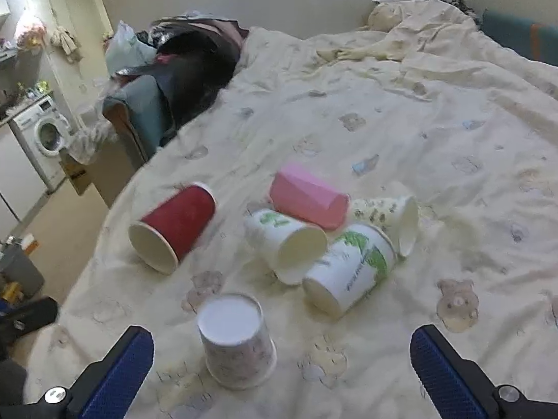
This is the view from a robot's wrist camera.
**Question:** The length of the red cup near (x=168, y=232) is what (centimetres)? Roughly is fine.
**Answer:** 13

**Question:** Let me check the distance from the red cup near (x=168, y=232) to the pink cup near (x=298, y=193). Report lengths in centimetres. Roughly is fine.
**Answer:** 17

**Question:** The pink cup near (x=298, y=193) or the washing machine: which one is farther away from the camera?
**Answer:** washing machine

